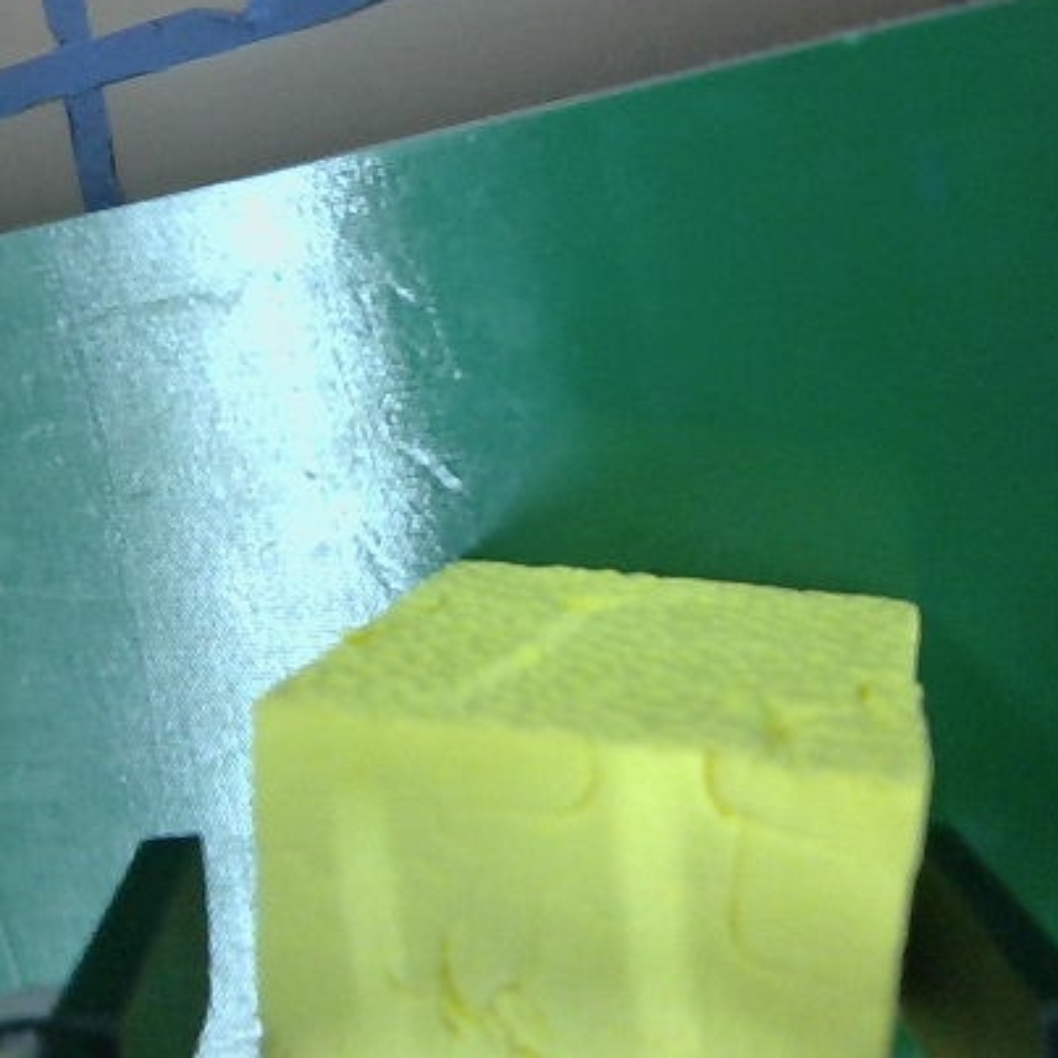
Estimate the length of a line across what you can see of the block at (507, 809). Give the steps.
Actual size ≈ 6.3 cm
Endpoints: (253, 809), (928, 809)
Size in the image = 928 − 253 = 675 px
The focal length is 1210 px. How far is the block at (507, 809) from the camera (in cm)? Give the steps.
Depth = focal length × actual size ÷ size in the image = 1210 × 6.3 ÷ 675 = 11.3 cm
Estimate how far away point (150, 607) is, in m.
0.180
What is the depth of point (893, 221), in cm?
13.9
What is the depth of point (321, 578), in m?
0.171
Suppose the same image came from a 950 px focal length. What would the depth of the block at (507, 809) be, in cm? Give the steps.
Depth = focal length × actual size ÷ size in the image = 950 × 6.3 ÷ 675 = 8.9 cm
